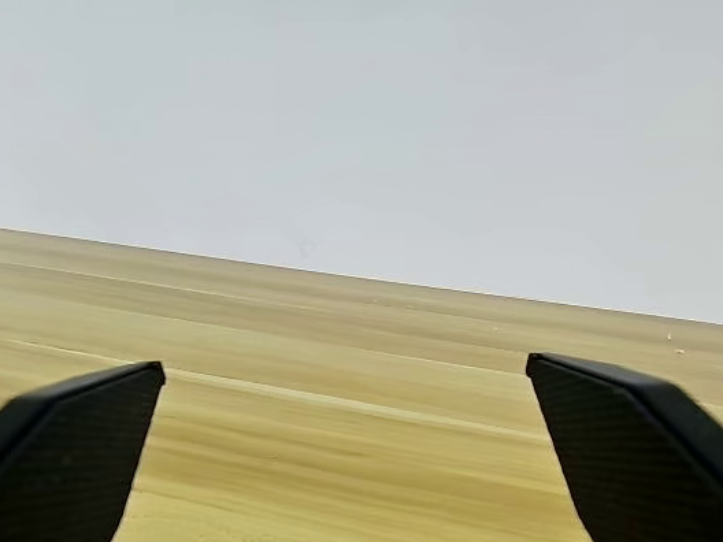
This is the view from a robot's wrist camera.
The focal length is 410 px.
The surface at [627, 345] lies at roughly 0.455 meters from the camera.
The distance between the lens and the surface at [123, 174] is 0.623 meters.
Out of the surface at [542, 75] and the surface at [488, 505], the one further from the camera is the surface at [542, 75].
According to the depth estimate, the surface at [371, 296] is 0.526 meters from the camera.
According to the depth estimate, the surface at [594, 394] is 0.073 meters from the camera.
